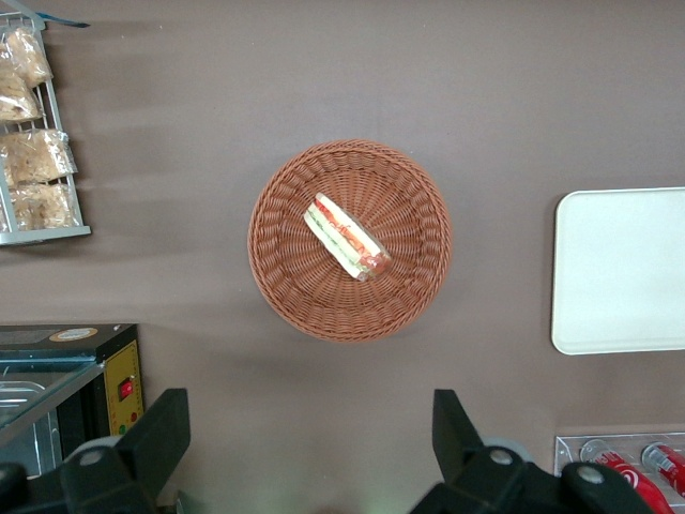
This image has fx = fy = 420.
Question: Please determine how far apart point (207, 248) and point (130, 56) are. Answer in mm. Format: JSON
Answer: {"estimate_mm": 286}

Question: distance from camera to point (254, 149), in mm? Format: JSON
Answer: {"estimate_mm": 600}

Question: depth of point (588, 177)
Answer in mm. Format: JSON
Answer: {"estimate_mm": 612}

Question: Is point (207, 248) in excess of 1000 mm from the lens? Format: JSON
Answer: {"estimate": false}

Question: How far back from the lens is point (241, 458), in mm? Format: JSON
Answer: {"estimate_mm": 672}

